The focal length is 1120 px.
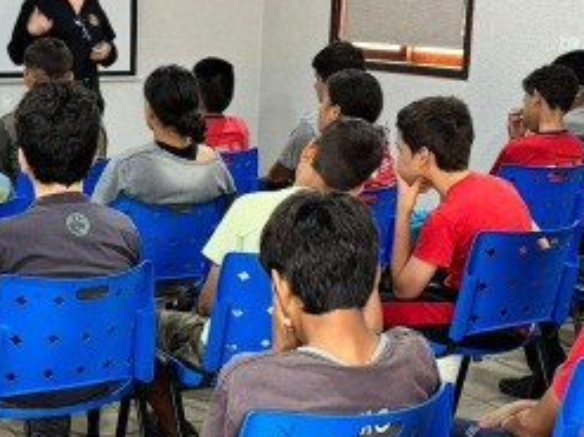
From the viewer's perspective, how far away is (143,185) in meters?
3.30

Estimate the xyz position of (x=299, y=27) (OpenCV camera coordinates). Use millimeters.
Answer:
(35, -1278, 7538)

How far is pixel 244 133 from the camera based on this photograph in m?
5.12

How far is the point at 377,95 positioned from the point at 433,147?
83 centimetres

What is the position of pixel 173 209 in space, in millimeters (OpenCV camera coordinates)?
(-352, -28, 3302)

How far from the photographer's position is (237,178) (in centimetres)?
449

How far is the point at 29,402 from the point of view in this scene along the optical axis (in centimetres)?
255

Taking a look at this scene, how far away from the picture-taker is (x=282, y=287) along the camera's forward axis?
6.30 ft

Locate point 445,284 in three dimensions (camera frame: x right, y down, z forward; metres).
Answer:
(0.44, 0.19, 3.44)

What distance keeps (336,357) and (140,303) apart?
0.89 metres

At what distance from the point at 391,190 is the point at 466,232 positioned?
2.06 ft

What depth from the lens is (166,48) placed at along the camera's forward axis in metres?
7.43

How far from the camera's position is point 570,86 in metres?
4.91

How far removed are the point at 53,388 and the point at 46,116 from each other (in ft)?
2.09

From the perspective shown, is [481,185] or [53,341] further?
[481,185]

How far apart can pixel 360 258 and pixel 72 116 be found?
1.00 m

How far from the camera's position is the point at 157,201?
3.30 m

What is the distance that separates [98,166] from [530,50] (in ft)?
8.93

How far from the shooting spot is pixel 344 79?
3.99 m
